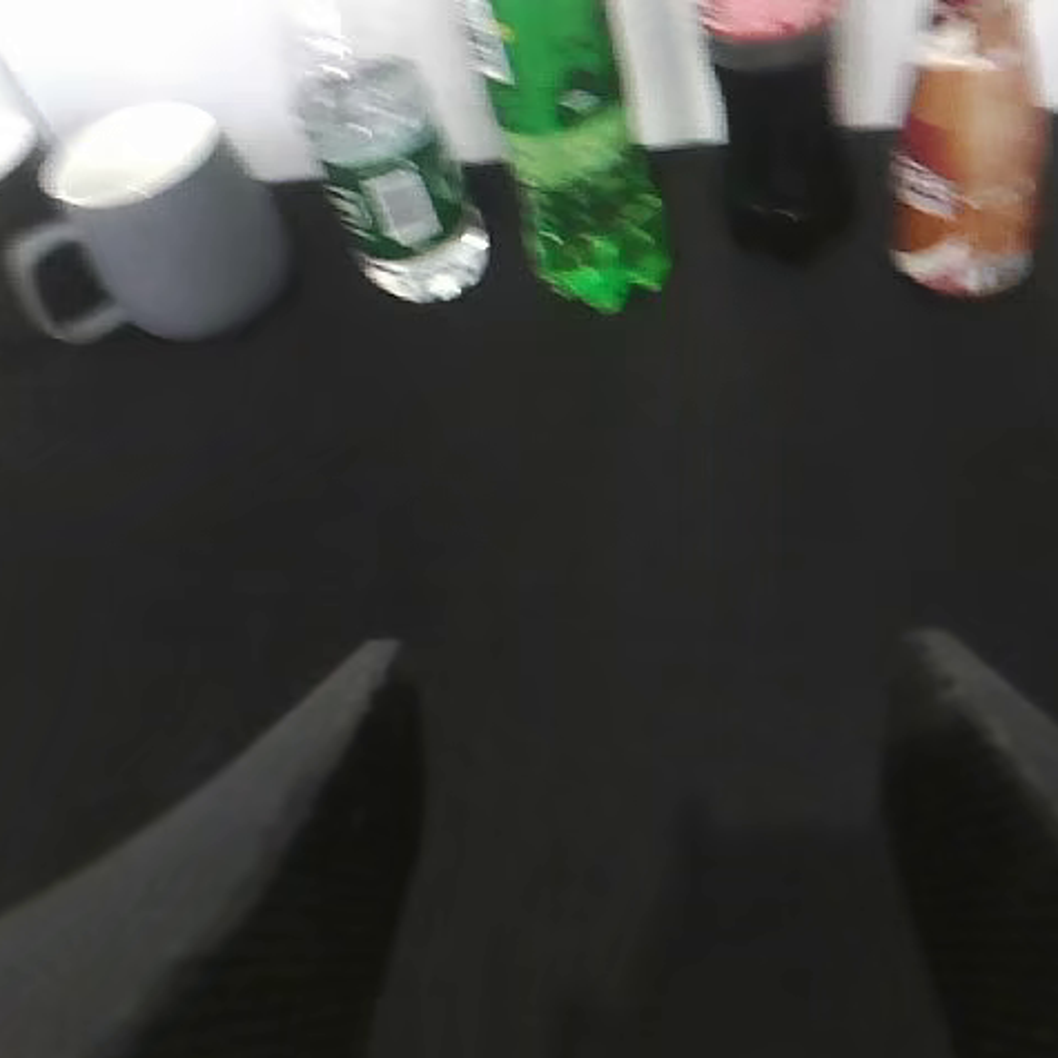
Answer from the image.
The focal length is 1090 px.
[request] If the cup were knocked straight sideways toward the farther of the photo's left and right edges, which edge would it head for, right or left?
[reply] Right.
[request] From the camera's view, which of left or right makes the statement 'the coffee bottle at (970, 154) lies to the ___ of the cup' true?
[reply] Right.
